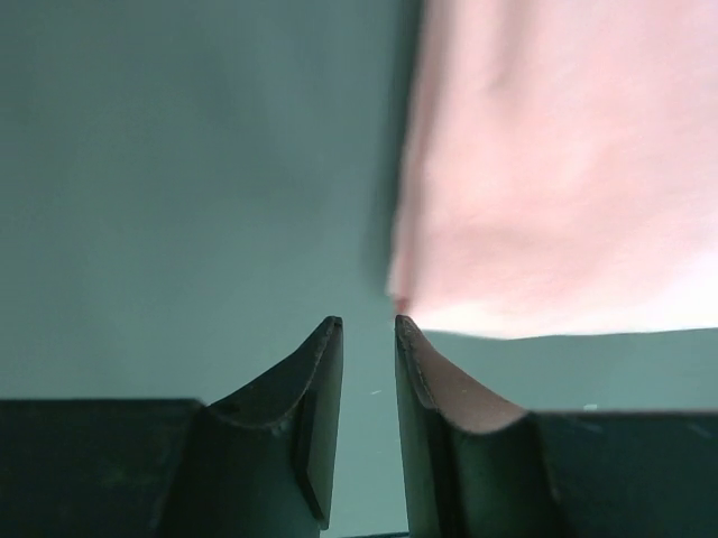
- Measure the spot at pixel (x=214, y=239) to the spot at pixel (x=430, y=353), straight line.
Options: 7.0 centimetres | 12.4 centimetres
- 12.4 centimetres
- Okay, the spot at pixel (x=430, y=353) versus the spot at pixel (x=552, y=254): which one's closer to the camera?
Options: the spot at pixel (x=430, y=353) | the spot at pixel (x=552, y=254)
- the spot at pixel (x=430, y=353)
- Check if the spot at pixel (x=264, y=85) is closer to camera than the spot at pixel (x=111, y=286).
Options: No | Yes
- Yes
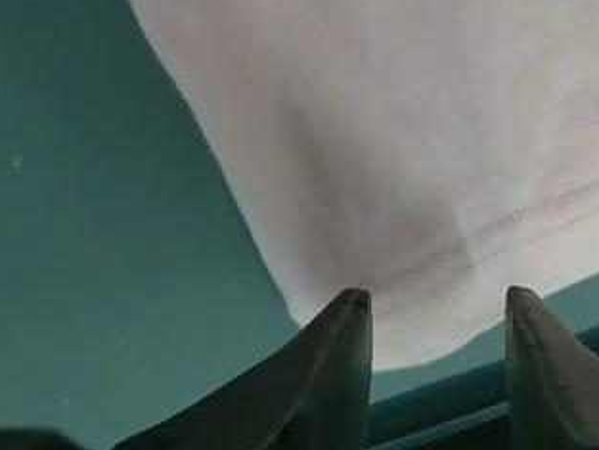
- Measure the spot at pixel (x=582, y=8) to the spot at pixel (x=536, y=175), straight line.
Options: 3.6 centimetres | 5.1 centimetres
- 3.6 centimetres
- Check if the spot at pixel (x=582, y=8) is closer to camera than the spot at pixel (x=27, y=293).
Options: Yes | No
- Yes
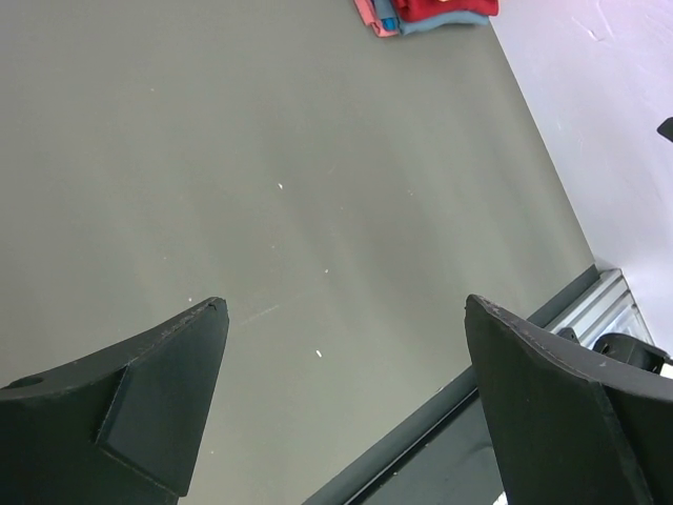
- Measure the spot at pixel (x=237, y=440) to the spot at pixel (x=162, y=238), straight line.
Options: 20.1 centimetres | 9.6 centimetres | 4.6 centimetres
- 20.1 centimetres
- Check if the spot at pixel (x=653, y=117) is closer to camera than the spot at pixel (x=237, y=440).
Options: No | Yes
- No
